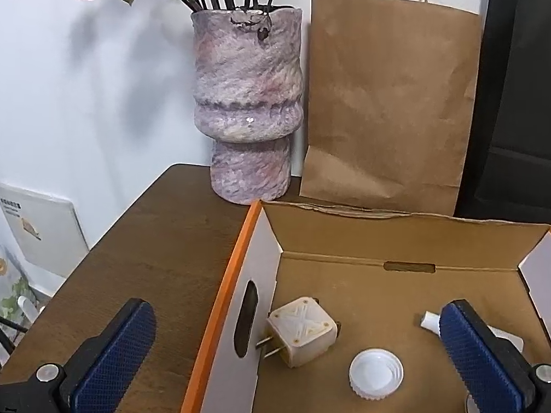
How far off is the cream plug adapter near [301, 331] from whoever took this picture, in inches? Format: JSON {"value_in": 9}
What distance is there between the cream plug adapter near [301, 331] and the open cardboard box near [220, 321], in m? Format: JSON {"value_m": 0.07}
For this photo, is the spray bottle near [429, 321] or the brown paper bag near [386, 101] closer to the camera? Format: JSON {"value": "spray bottle"}
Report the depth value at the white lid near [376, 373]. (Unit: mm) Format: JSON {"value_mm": 223}
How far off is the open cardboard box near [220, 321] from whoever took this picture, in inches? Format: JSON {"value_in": 8}
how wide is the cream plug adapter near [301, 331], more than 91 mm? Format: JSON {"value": false}
